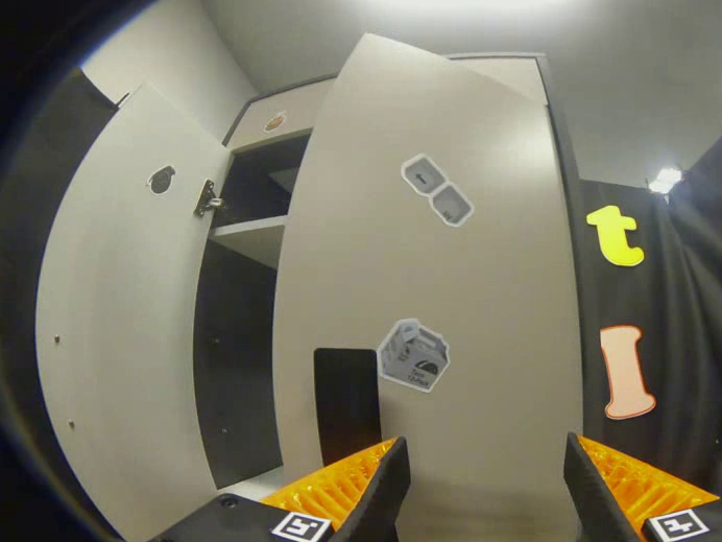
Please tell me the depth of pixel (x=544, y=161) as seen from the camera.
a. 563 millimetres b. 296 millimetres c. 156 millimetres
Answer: b.
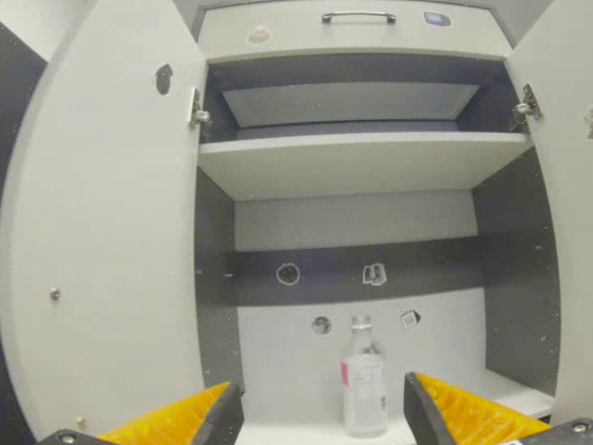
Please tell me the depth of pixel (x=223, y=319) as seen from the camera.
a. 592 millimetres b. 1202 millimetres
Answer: a.
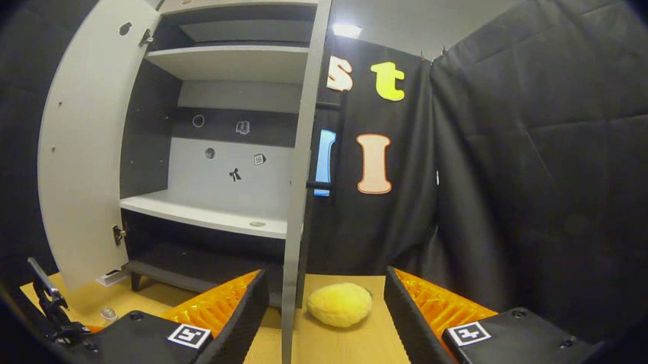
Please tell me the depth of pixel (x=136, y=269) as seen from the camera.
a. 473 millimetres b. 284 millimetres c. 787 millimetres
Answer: a.
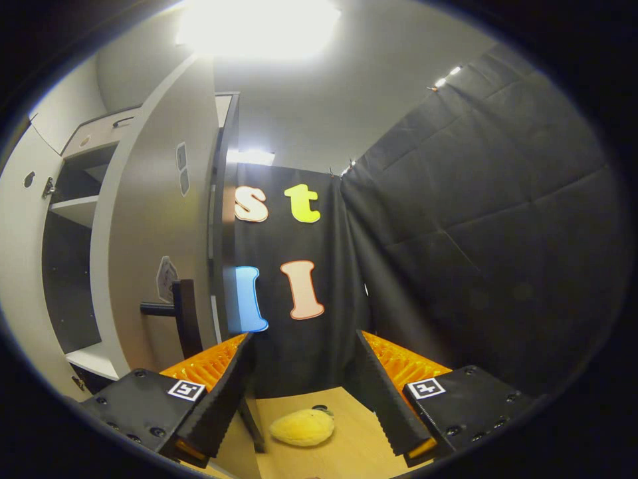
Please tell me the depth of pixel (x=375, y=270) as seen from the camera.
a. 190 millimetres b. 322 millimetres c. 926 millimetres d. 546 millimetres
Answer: c.
